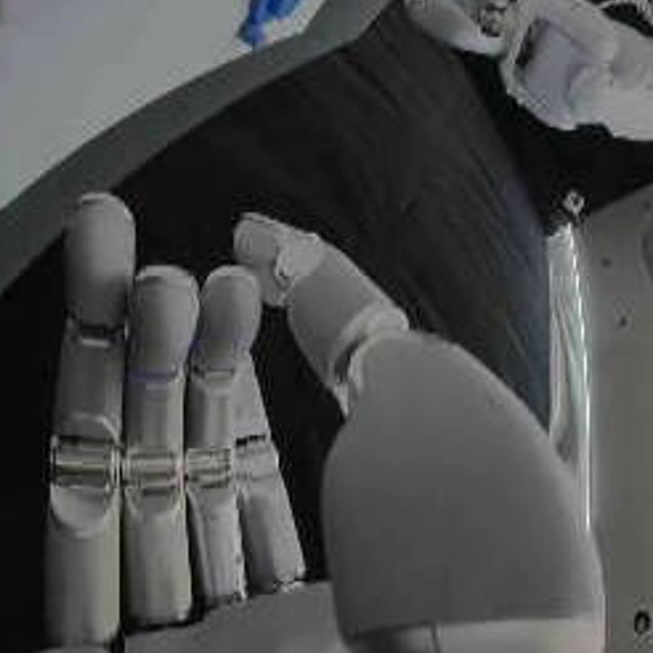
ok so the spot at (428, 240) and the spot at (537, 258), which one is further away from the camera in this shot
The spot at (537, 258).
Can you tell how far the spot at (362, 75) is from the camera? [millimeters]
Roughly 1366 mm.
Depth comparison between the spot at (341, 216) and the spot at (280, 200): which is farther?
The spot at (341, 216).
